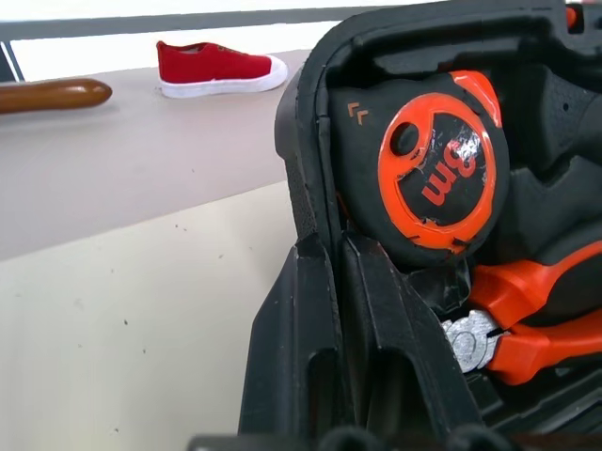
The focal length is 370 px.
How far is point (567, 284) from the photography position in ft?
0.459

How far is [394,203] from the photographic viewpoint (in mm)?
102

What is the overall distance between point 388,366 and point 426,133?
0.068 metres

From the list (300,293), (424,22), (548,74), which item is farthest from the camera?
(548,74)

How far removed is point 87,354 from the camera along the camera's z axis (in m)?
0.188

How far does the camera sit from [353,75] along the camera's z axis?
0.330 feet

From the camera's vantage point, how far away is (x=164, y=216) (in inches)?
10.82

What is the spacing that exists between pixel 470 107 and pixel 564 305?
0.091 meters

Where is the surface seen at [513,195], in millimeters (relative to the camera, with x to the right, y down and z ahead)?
(74, -11, 129)

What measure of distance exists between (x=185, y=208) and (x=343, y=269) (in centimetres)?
22.6

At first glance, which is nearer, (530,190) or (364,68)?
(364,68)

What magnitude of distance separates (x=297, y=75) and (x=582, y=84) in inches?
4.22

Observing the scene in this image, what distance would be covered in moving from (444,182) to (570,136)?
6.2 cm

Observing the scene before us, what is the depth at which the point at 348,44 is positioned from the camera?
9.4 centimetres

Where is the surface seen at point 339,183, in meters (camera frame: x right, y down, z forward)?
(0.010, -0.011, 0.098)

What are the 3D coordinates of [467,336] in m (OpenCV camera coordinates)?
(0.058, 0.039, 0.130)

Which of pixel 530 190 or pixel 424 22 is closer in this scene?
pixel 424 22

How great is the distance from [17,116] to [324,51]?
1.558 feet

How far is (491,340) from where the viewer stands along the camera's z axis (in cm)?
13.4

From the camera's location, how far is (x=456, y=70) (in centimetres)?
11.5

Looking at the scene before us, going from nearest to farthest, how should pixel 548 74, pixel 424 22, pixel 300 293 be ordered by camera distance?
pixel 300 293
pixel 424 22
pixel 548 74

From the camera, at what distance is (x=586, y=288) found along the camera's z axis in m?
0.144

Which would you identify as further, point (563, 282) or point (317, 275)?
point (563, 282)
